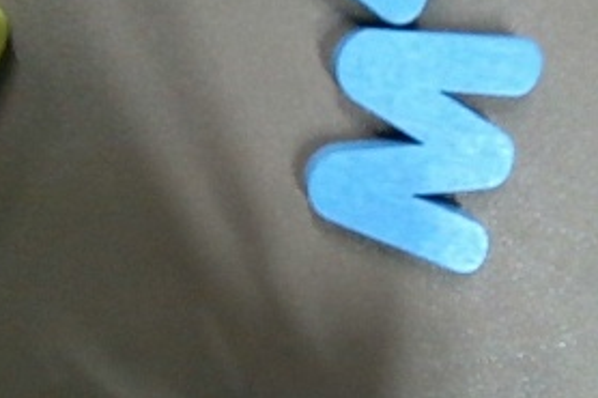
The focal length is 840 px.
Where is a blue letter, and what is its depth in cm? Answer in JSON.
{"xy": [375, 188], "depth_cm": 13.2}
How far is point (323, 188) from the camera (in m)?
0.13
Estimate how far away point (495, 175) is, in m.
0.13
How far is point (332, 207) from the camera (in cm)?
13.3
